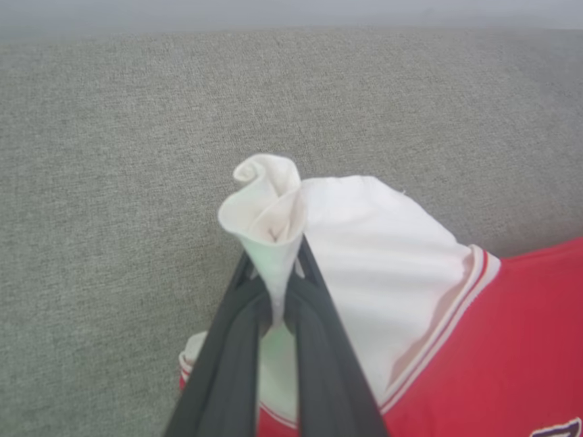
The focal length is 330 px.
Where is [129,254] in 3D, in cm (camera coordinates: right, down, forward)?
(-9.0, 2.0, 18.3)

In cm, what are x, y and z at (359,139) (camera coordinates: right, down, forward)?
(5.0, -5.9, 24.6)

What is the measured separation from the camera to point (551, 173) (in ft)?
0.898

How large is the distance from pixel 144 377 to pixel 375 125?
222mm

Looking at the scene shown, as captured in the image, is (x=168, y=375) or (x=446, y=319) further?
(x=446, y=319)

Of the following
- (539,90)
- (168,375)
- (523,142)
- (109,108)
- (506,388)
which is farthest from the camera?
(539,90)

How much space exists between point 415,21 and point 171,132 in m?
0.442

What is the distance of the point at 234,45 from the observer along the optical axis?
0.268 meters

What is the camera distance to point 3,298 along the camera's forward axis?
0.534ft

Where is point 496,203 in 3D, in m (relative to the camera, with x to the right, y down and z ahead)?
(0.153, -0.011, 0.247)

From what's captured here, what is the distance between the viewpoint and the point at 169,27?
15.25 inches

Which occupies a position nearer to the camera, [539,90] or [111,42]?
[111,42]

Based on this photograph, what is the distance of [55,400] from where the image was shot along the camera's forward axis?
15.2 centimetres

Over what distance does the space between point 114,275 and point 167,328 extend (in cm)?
4.1

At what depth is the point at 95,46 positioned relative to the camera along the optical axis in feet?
0.801

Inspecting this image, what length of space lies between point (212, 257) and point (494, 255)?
190 millimetres

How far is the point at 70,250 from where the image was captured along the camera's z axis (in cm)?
17.8

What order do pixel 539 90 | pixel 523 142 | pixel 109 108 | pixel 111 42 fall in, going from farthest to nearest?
1. pixel 539 90
2. pixel 523 142
3. pixel 111 42
4. pixel 109 108

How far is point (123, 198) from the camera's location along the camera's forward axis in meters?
0.195

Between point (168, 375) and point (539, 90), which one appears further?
point (539, 90)

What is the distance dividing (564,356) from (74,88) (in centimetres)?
37.0

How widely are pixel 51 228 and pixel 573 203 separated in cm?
37.3

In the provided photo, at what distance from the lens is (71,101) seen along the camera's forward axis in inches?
8.58
